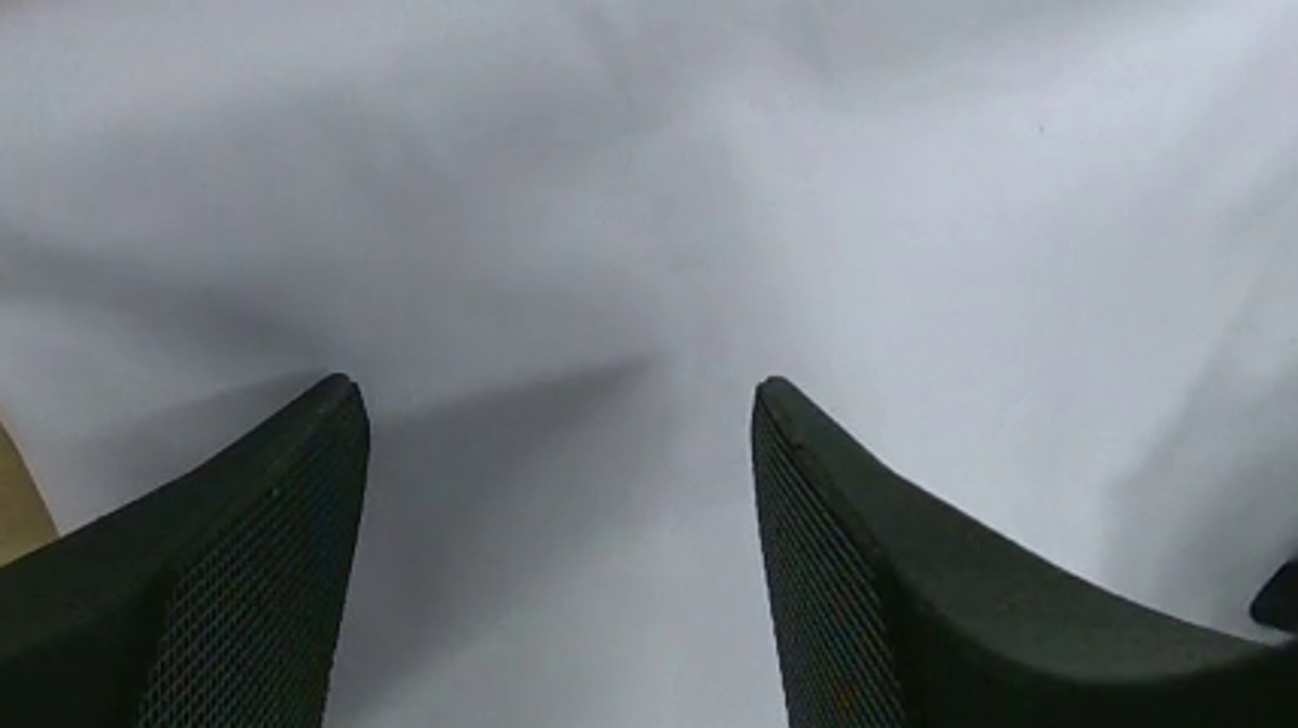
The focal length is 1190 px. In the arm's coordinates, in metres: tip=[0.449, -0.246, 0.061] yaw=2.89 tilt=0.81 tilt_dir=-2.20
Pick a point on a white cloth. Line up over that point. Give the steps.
White cloth: pixel (941, 68)
Spot straight below the gripper: (513, 371)
Error right in the picture ≈ 0.062 m
Error up in the picture ≈ 0.042 m
Picture right, in the arm's axes = (cos(yaw), sin(yaw)) = (cos(2.89), sin(2.89)) = (-0.969, 0.249)
Picture up, in the arm's axes = (-sin(yaw), cos(yaw)) = (-0.249, -0.969)
Move = error right · picture right + error up · picture up = 0.062 · (-0.969, 0.249) + 0.042 · (-0.249, -0.969) = (-0.071, -0.025) m
Goal = tip + move = (0.449, -0.246) + (-0.071, -0.025) = (0.378, -0.271) m
Distance to move = √((-0.071)² + (-0.025)²) = 0.075 m
Lined up already (within 0.02 m)? 0.075 ≥ 0.02, so no
